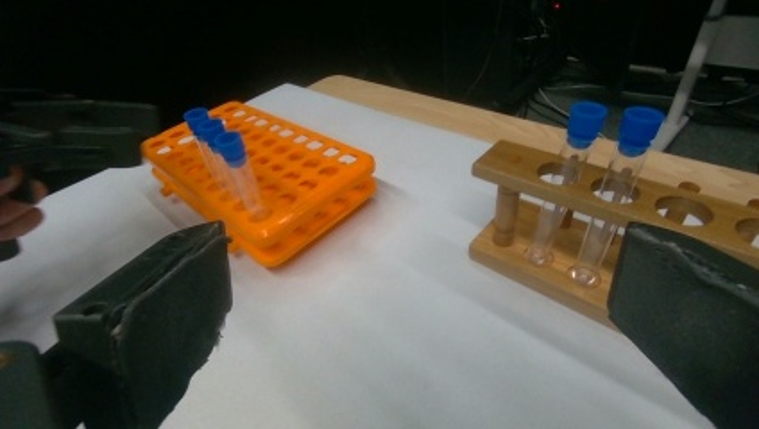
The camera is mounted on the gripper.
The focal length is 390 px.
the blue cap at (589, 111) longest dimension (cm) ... 2.2
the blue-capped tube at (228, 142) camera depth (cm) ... 24.3
